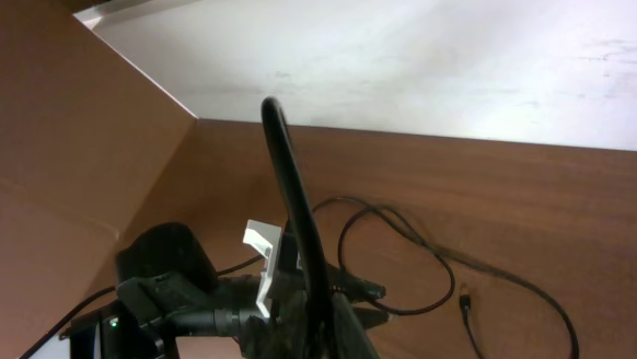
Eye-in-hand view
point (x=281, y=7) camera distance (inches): 22
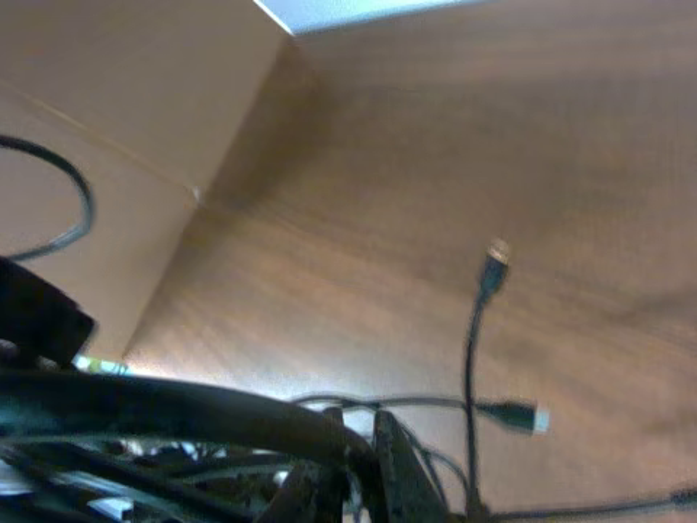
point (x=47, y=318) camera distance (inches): 8
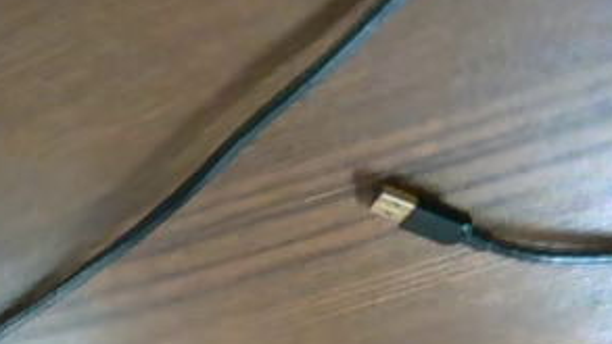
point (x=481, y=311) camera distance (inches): 10
